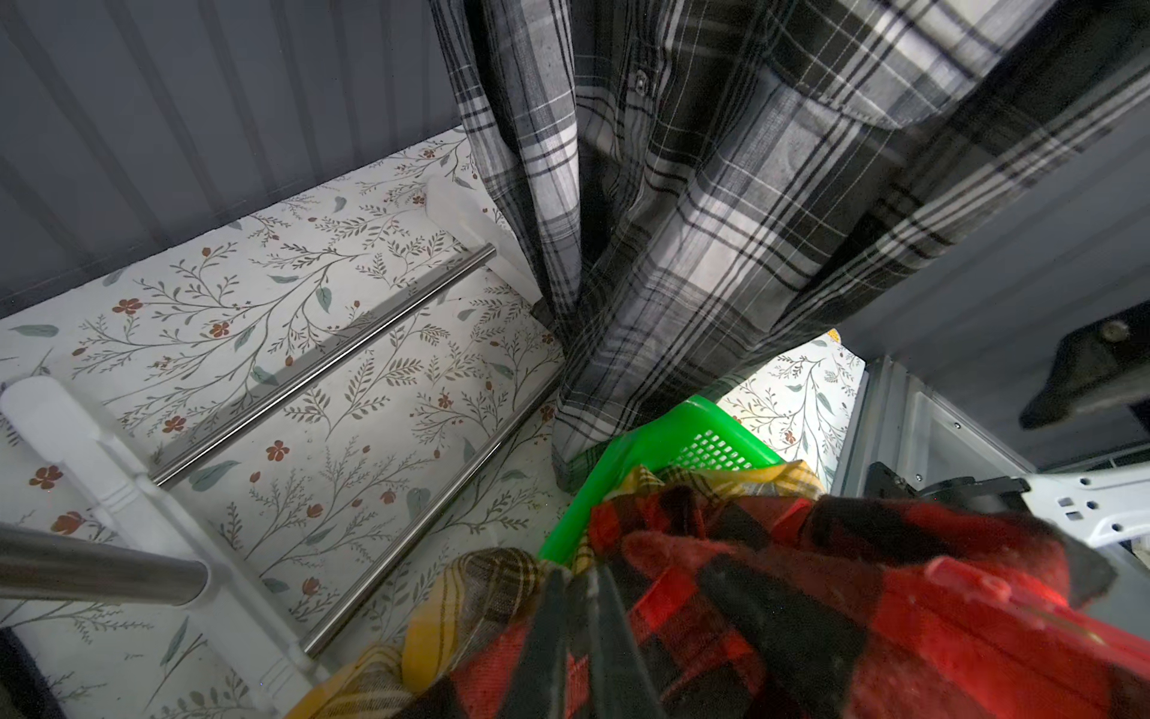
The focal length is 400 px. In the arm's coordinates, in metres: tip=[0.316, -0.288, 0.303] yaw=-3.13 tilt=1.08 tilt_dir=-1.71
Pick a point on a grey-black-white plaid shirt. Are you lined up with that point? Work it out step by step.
Grey-black-white plaid shirt: at (732, 160)
Spot straight below the gripper: (480, 631)
Error right in the picture ≈ 0.075 m
Error up in the picture ≈ 0.169 m
Picture right, in the arm's axes = (cos(yaw), sin(yaw)) = (cos(-3.13), sin(-3.13)) = (-1.000, -0.012)
Picture up, in the arm's axes = (-sin(yaw), cos(yaw)) = (0.012, -1.000)
Move = error right * picture right + error up * picture up = 0.075 * (-1.000, -0.012) + 0.169 * (0.012, -1.000) = (-0.073, -0.170) m
Goal = tip + move = (0.316, -0.288) + (-0.073, -0.170) = (0.243, -0.458) m
Distance to move = sqrt((-0.073)^2 + (-0.170)^2) = 0.185 m
Lined up (within 0.02 m)? 0.185 >= 0.02, so no
